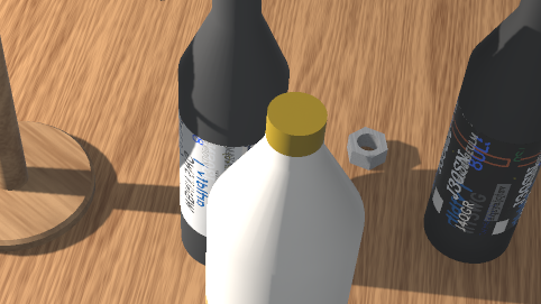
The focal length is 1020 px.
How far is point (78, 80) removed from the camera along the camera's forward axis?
37.23 inches

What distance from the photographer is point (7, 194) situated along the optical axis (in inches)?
32.93

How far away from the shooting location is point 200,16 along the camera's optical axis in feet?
3.325

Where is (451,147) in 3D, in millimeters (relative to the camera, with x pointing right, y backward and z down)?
(138, -767, -4)

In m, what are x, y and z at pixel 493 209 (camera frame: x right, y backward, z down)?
(0.173, -0.778, 0.044)

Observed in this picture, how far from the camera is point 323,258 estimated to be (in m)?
0.537

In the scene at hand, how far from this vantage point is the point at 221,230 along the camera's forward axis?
0.545 metres

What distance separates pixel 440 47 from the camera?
1.006 metres

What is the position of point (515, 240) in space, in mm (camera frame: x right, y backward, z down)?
(209, -852, 75)

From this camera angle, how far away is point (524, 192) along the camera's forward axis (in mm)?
775

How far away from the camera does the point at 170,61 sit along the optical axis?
969 mm

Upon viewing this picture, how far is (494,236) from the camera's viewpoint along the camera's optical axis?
0.807 meters
